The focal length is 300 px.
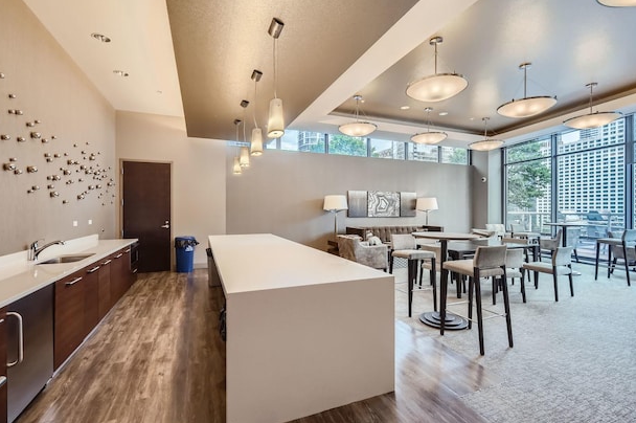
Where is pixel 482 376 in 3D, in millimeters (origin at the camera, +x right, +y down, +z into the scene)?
(1288, 1287, 2313)

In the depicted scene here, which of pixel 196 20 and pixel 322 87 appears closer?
pixel 196 20

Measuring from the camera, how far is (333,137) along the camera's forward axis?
26.0 feet

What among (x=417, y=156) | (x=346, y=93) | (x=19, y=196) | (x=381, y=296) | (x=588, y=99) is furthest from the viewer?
(x=417, y=156)

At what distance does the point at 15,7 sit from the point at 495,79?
5.90 meters

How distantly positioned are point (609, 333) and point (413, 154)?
6.57 m

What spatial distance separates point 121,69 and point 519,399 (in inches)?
224

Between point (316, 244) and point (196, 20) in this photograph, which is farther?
point (316, 244)

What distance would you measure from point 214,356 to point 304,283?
144 centimetres

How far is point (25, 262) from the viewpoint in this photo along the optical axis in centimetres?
281

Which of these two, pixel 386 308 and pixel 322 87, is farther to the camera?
pixel 322 87

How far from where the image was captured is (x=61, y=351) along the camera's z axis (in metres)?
2.41

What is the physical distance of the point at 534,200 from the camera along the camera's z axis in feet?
27.1

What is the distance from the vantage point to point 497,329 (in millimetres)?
3262

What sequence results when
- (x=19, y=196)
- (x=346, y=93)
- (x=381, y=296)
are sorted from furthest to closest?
1. (x=346, y=93)
2. (x=19, y=196)
3. (x=381, y=296)

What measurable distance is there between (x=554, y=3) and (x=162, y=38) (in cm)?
419

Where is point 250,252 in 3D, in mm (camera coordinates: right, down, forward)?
(-690, 425, 3076)

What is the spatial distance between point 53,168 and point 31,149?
1.62ft

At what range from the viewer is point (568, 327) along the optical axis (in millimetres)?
3322

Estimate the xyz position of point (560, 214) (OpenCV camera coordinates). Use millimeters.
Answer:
(6269, 69, 7643)

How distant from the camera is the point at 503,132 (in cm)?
763

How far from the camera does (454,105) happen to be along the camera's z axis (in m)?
5.94

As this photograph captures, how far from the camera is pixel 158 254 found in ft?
20.1
